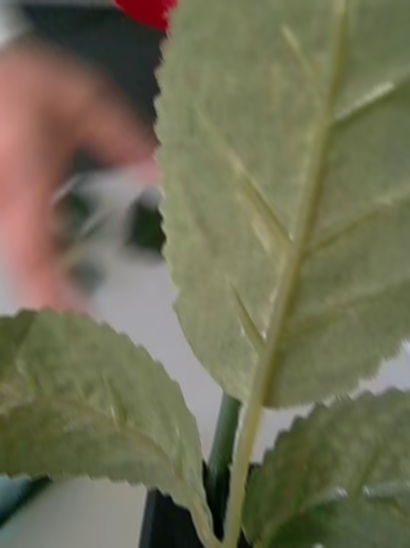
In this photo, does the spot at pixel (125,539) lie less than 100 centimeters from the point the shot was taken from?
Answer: yes
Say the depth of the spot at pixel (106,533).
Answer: 46.3 centimeters
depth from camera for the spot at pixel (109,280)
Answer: 59.7 centimeters
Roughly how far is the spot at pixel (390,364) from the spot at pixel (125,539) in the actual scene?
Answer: 40.3 centimeters
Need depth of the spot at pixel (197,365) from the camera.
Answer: 58.1 centimeters
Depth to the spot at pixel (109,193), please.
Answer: 66.4 centimeters
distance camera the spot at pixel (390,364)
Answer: 68.6 centimeters
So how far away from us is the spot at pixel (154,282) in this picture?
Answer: 61.8 centimeters
